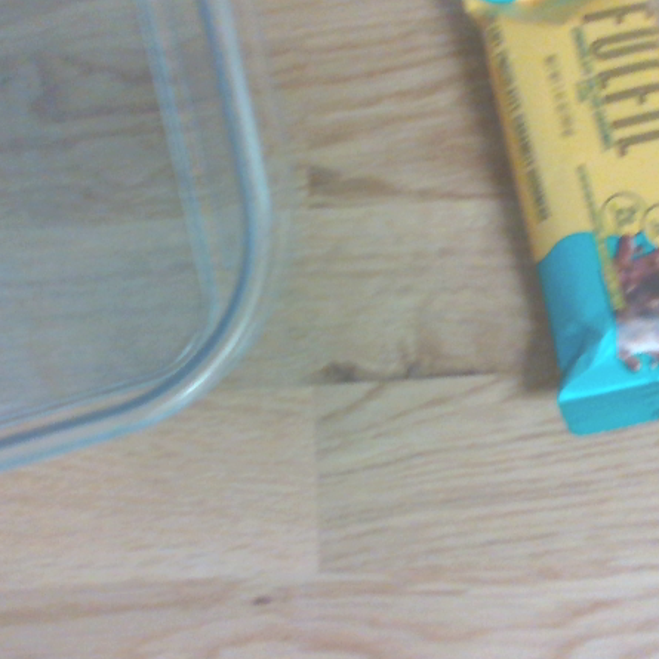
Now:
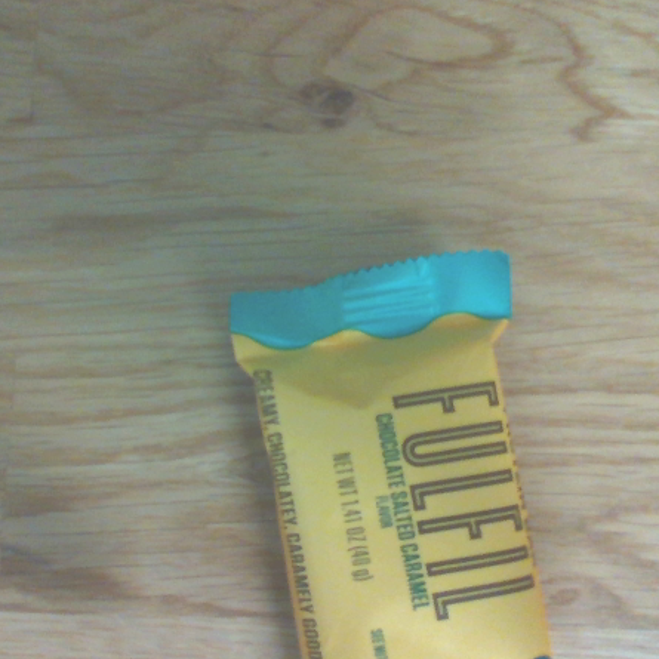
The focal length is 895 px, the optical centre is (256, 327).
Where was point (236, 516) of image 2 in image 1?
[463, 132]
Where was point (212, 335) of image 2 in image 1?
[439, 11]
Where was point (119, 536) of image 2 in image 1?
[386, 153]
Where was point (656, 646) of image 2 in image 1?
out of view
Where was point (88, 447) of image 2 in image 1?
[357, 97]
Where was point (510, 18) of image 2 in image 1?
out of view
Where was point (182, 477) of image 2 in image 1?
[424, 111]
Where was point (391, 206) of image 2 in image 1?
out of view
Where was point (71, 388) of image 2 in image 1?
[341, 59]
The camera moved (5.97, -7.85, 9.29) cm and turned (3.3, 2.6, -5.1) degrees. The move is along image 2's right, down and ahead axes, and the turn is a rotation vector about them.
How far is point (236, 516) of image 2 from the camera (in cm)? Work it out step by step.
Match in image 1: (463, 132)
Lens distortion: small
Corrected for the turn = (463, 132) rotated by (-3.3, -2.6, 5.1) degrees = (433, 204)
Disparity in y = 204 - 516 = -312 px
Pixels from centre = 204 - 327 = -123 px
Depth = (focal length × move down - pixels from centre × move ahead) / disparity = (895 × (-7.85) - (-123) × 9.29) / (-312) = (-7025.75 - (-1142.67)) / (-312) = -5883.08 / (-312) = 18.9 cm
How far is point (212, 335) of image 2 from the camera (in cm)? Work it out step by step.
Match in image 1: (439, 11)
Lens distortion: small
Corrected for the turn = (439, 11) rotated by (-3.3, -2.6, 5.1) degrees = (419, 85)
Disparity in y = 85 - 335 = -250 px
Pixels from centre = 85 - 327 = -242 px
Depth = (focal length × move down - pixels from centre × move ahead) / disparity = (895 × (-7.85) - (-242) × 9.29) / (-250) = (-7025.75 - (-2248.18)) / (-250) = -4777.57 / (-250) = 19.1 cm
